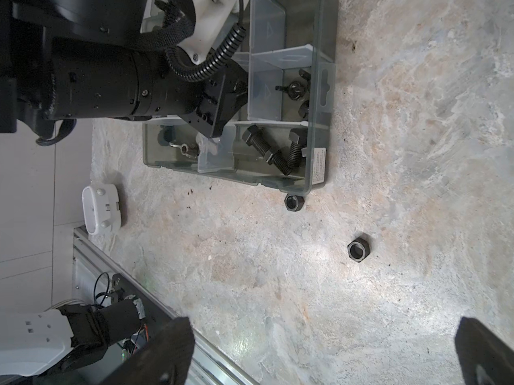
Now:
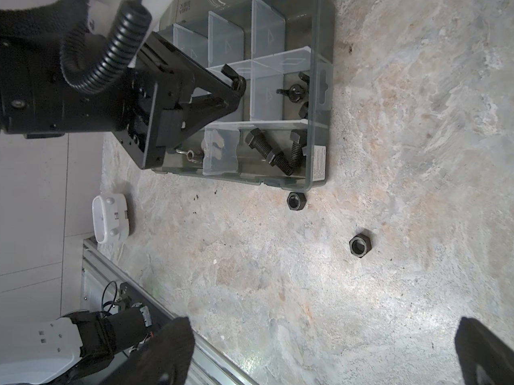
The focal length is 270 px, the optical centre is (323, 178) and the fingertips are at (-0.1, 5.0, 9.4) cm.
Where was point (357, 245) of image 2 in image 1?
[355, 250]
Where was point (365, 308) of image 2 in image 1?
[361, 311]
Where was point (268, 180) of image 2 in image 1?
[265, 181]
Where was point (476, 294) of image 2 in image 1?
[474, 303]
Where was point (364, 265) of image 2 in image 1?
[362, 269]
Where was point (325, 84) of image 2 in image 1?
[327, 85]
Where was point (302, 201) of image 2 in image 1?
[300, 203]
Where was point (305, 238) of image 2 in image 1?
[303, 239]
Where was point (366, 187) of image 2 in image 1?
[366, 191]
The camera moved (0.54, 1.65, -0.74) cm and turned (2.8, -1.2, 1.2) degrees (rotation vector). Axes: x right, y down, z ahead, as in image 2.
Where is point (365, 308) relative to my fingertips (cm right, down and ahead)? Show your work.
In image 1: (361, 311)
Lens distortion: small
Without the rotation = (361, 311) rotated by (-2.8, 1.2, -1.2) degrees = (371, 327)
Disparity in y = 327 - 308 = 19 px
Pixels from centre = 327 - 178 = 149 px
Depth = (focal length * move down - pixels from centre * move ahead) / disparity = (270 * 1.65 - 149 * (-0.74)) / 19 = (445.5 - (-110.26)) / 19 = 555.76 / 19 = 29.3 cm
Right of the camera: about 4.6 cm
Down from the camera: about 13.1 cm
From the fingertips = (right, down, depth) - fingertips = (4.6, 13.1, 29.3) - (-0.1, 5.0, 9.4) = (4.7, 8.1, 19.9) cm
Between the fingers? no
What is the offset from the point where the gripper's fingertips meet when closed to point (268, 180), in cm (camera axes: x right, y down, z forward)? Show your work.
In image 1: (265, 181)
Lens distortion: small
Without the rotation = (265, 181) rotated by (-2.8, 1.2, -1.2) degrees = (271, 195)
Disparity in y = 195 - 180 = 15 px
Pixels from centre = 195 - 178 = 17 px
Depth = (focal length * move down - pixels from centre * move ahead) / disparity = (270 * 1.65 - 17 * (-0.74)) / 15 = (445.5 - (-12.58)) / 15 = 458.08 / 15 = 30.5 cm
Right of the camera = (x - centre x) * depth / focal length = (268 - 323) * 30.5 / 270 = -6.2 cm
Down from the camera = (y - centre y) * depth / focal length = (180 - 178) * 30.5 / 270 = 0.2 cm
From the fingertips = (right, down, depth) - fingertips = (-6.2, 0.2, 30.5) - (-0.1, 5.0, 9.4) = (-6.1, -4.8, 21.1) cm
Between the fingers? no
